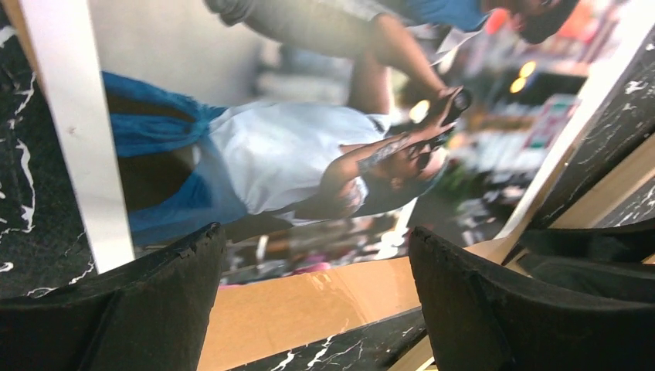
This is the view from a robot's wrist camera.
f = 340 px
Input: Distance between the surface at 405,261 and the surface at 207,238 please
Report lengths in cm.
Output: 17.3 cm
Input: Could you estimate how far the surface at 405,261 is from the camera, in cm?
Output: 25.6 cm
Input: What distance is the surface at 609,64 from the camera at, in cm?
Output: 20.4 cm
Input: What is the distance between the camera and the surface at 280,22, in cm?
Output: 12.2 cm
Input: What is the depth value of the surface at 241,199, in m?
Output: 0.164 m
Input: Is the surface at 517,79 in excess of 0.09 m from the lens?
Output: Yes
